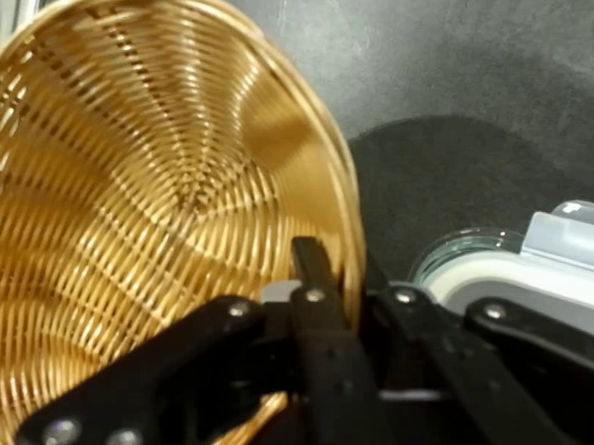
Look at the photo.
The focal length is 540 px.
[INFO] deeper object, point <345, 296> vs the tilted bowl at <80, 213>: the tilted bowl at <80, 213>
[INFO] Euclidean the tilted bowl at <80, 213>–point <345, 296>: 135 mm
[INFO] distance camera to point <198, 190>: 225 mm
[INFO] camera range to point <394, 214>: 283 mm
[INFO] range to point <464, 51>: 260 mm
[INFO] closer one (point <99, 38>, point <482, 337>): point <482, 337>
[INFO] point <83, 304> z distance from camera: 226 mm
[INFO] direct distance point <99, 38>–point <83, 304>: 113 mm
